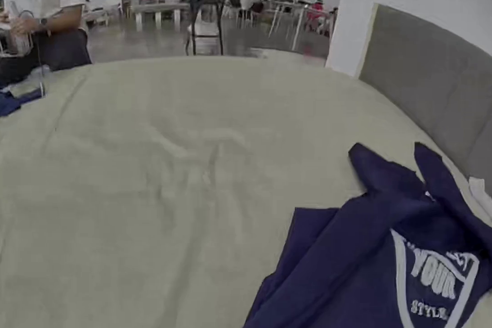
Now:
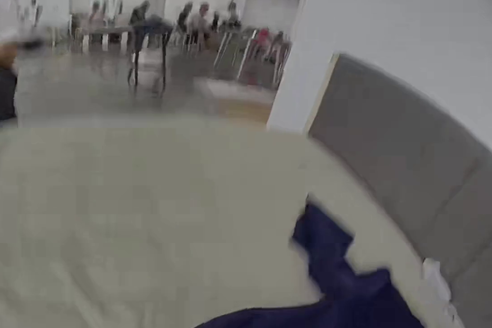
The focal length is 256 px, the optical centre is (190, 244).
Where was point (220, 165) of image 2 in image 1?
[278, 86]
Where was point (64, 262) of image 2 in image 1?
[150, 127]
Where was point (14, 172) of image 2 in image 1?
[100, 87]
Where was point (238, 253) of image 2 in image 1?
[297, 133]
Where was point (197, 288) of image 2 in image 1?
[264, 146]
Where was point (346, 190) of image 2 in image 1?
[394, 120]
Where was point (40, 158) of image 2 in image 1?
[122, 79]
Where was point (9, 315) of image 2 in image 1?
[100, 157]
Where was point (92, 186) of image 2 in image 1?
[171, 91]
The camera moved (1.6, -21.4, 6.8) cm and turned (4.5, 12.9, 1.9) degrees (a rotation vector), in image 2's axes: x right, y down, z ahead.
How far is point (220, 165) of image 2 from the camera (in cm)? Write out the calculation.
Match in image 1: (278, 86)
Lens distortion: too large to triangulate
Depth ≈ 64.9 cm
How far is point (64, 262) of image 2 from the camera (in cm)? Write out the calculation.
Match in image 1: (150, 127)
Lens distortion: too large to triangulate
Depth ≈ 37.8 cm
